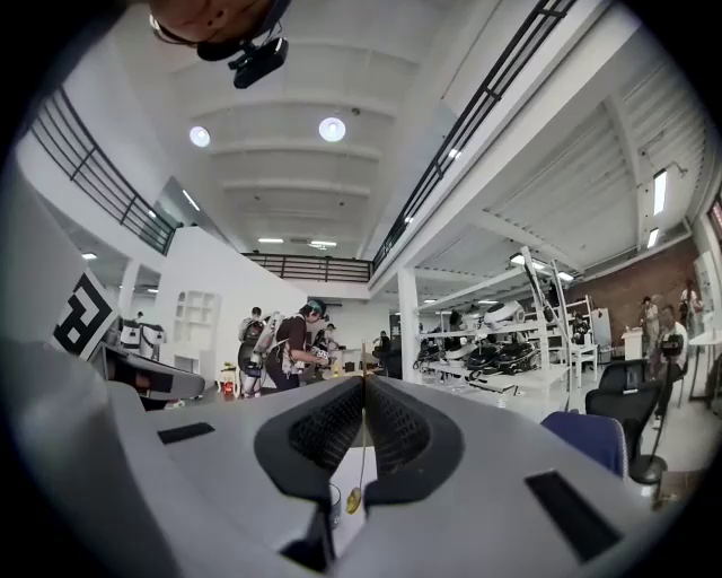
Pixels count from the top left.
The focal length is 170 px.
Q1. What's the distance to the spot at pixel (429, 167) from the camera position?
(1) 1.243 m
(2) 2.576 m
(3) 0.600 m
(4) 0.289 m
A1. (2) 2.576 m

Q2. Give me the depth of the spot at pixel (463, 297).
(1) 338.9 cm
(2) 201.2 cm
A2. (2) 201.2 cm

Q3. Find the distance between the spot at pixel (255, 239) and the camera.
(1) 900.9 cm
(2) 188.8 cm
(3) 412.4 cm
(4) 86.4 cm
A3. (1) 900.9 cm

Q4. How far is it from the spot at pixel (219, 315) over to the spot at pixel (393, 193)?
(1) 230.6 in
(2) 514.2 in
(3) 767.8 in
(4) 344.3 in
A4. (1) 230.6 in

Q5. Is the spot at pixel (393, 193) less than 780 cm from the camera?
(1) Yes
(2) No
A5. (1) Yes

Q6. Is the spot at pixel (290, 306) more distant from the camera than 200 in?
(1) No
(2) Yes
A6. (1) No

